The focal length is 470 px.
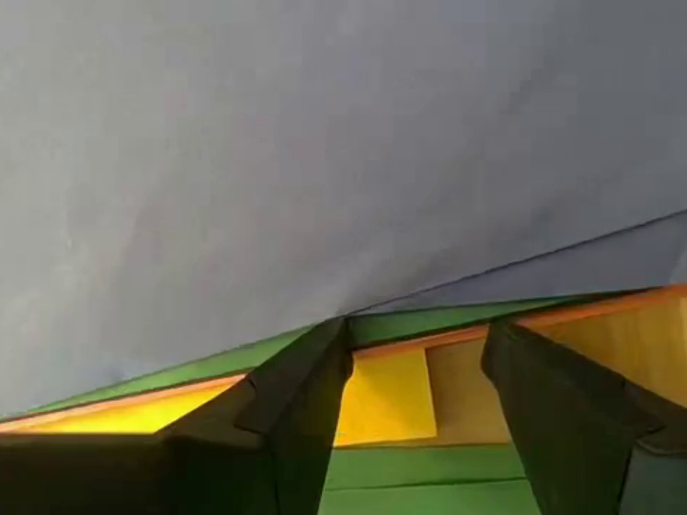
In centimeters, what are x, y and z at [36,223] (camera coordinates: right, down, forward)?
(-8.3, -0.9, 13.0)

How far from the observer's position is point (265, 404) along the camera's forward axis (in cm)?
6.5

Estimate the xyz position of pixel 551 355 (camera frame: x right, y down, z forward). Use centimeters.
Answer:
(3.8, 1.8, 8.1)

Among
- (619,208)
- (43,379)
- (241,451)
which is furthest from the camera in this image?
(43,379)

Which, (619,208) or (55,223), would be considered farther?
(55,223)

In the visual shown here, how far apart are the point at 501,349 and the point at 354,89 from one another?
0.070 metres

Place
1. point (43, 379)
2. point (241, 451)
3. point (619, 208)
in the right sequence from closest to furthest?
point (241, 451) → point (619, 208) → point (43, 379)

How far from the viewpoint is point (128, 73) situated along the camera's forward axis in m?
0.126

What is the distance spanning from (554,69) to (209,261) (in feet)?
0.311

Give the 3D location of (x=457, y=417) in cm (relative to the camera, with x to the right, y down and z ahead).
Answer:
(2.7, 3.8, 10.8)

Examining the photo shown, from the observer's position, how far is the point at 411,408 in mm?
110

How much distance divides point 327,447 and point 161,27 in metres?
0.113

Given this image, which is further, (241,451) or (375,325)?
(375,325)

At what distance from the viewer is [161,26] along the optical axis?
0.125m

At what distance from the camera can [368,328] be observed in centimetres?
11.2

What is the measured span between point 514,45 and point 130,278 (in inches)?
4.39

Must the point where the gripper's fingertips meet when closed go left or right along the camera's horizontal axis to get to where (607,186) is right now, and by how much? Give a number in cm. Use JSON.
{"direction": "right", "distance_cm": 4.2}

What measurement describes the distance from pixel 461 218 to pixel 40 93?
0.118m

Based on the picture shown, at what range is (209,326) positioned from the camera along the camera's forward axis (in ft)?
0.392

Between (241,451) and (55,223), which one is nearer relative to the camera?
(241,451)

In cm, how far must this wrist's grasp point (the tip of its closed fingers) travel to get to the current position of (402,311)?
0.8

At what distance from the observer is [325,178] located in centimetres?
11.4

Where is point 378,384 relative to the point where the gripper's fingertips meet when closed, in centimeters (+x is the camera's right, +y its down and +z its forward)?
(-0.9, 1.1, 0.3)

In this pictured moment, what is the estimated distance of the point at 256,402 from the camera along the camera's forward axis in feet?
0.217

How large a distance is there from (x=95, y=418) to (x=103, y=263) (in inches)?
1.63

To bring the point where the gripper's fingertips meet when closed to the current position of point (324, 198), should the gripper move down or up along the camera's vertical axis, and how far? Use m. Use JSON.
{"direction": "up", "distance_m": 0.034}

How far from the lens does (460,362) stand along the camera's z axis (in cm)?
10.8
